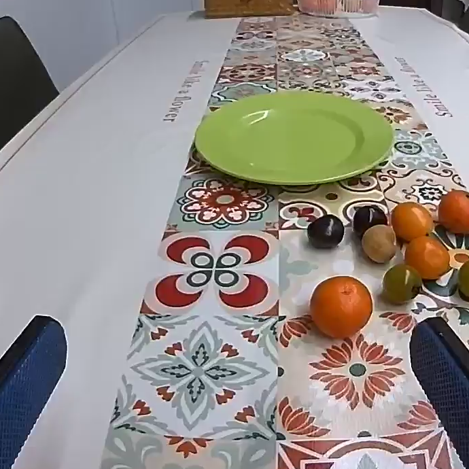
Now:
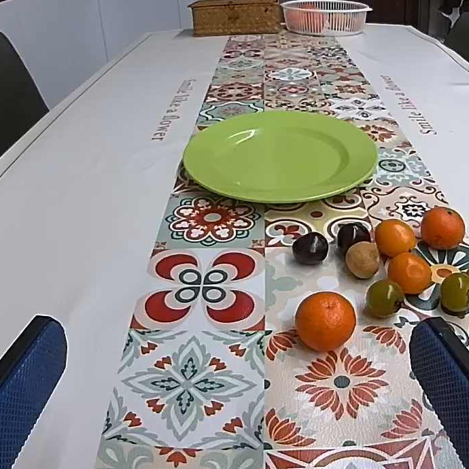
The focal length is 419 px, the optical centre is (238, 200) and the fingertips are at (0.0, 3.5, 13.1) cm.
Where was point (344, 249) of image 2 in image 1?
[361, 233]
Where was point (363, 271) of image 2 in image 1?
[379, 255]
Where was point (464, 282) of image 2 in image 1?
out of view
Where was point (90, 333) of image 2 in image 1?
[97, 320]
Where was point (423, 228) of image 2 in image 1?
[441, 211]
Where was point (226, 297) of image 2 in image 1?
[238, 281]
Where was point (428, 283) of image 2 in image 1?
[446, 269]
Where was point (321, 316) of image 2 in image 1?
[337, 301]
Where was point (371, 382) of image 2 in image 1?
[388, 370]
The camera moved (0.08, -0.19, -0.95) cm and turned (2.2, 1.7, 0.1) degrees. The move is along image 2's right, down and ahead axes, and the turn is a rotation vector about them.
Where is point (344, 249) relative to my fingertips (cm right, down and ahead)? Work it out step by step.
Same point in image 1: (361, 233)
Lens distortion: small
With the camera's turn undone = (361, 233) rotated by (-2.2, -1.7, -0.1) degrees = (348, 249)
Parallax in x = 348 - 344 = 4 px, too small to triangulate
Estimated depth ≈ 33.3 cm
Right of the camera ≈ 8.7 cm
Down from the camera ≈ 4.0 cm
Offset = (right, down, depth) - fingertips = (8.7, 4.0, 33.3) - (0.0, 3.5, 13.1) = (8.7, 0.5, 20.2) cm
Between the fingers? no
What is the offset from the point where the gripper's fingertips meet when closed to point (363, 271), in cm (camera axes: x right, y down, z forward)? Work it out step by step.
Same point in image 1: (379, 255)
Lens distortion: small
With the camera's turn undone = (379, 255) rotated by (-2.2, -1.7, -0.1) degrees = (366, 271)
Parallax in x = 366 - 363 = 3 px, too small to triangulate
Estimated depth ≈ 30.9 cm
Right of the camera ≈ 9.6 cm
Down from the camera ≈ 5.4 cm
Offset = (right, down, depth) - fingertips = (9.6, 5.4, 30.9) - (0.0, 3.5, 13.1) = (9.6, 1.9, 17.8) cm
Between the fingers? no
